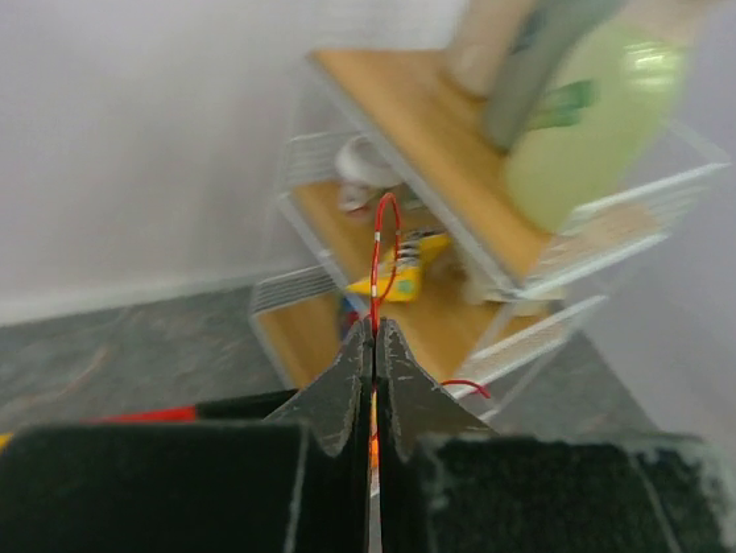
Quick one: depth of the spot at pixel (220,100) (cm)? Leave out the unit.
58.8
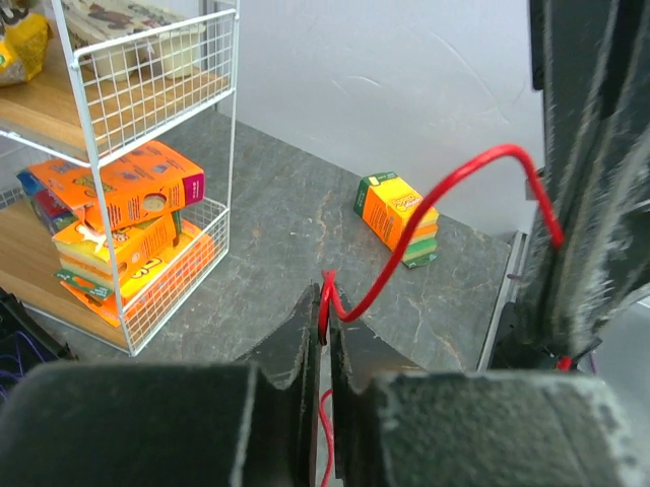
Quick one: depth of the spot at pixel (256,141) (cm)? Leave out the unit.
81.9
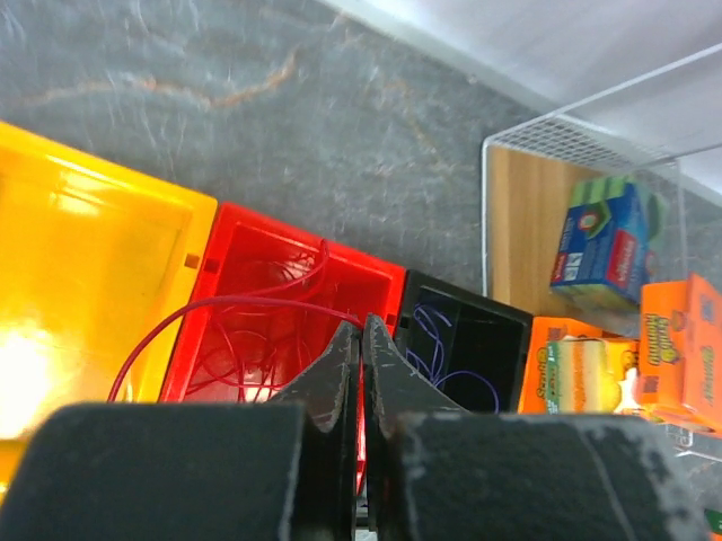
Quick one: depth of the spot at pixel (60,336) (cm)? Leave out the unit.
25.3
